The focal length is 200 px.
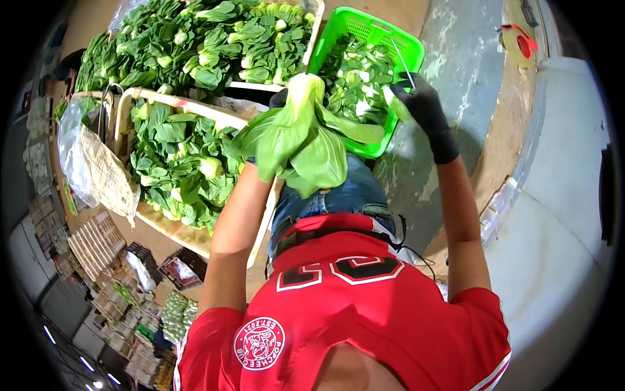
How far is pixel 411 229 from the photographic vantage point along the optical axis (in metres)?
0.62

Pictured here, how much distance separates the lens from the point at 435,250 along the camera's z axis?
505 mm

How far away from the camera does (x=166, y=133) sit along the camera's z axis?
445 mm

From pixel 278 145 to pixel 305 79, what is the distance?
0.10m

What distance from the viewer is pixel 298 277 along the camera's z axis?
0.20 metres

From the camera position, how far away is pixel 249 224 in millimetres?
312

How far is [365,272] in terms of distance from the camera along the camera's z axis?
0.20m

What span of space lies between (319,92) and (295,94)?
0.03 m

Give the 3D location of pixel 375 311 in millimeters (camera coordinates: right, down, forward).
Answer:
(61, 110, 160)

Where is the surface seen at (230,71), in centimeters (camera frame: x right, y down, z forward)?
(-35.3, -54.9, 71.2)

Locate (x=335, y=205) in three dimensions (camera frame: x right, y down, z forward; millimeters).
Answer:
(53, 22, 425)

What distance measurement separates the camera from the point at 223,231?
0.30 m

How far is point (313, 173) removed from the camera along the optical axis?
247 millimetres

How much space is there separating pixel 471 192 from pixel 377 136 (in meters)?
0.19

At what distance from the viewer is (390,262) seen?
209 mm
